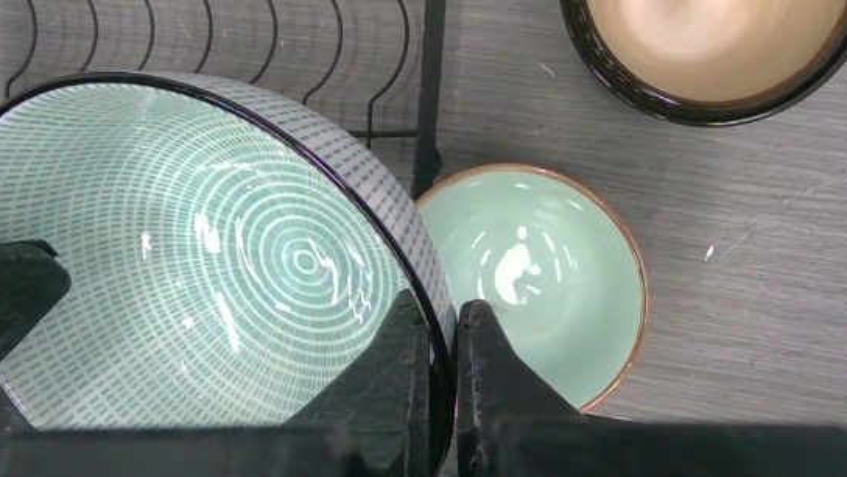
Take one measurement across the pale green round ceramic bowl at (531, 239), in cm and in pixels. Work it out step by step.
Real size ~ 11.0 cm
Opposite edges: (448, 179), (637, 346)
Size in pixels = sqrt((637 - 448)**2 + (346 - 179)**2) = 252 px
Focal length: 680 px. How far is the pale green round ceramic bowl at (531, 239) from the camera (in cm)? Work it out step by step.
Depth = focal length * real size / size in pixels = 680 * 11.0 / 252 = 29.7 cm
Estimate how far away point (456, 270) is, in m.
0.331
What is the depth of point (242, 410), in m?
0.175
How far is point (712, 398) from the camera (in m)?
0.349
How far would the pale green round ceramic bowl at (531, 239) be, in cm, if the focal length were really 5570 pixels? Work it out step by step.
Depth = focal length * real size / size in pixels = 5570 * 11.0 / 252 = 243.1 cm
